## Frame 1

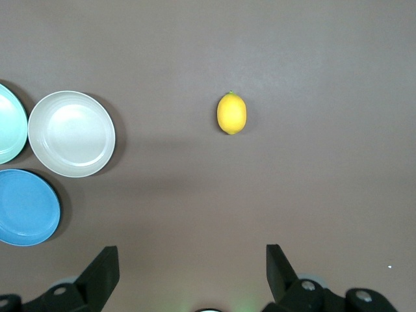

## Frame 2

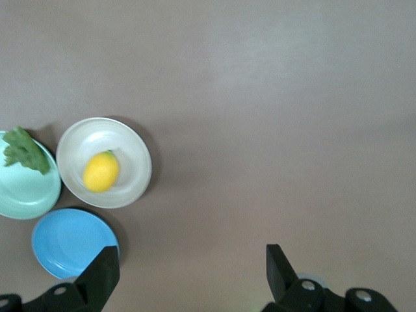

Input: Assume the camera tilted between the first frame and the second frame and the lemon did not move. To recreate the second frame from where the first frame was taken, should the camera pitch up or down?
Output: Up
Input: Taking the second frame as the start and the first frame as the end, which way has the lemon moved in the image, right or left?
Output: Right
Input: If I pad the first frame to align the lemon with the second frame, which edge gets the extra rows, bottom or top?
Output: Top
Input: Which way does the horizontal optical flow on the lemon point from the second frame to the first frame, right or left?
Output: Right
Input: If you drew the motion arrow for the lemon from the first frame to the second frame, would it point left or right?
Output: Left
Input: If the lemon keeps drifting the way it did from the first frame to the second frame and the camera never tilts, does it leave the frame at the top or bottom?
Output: Bottom
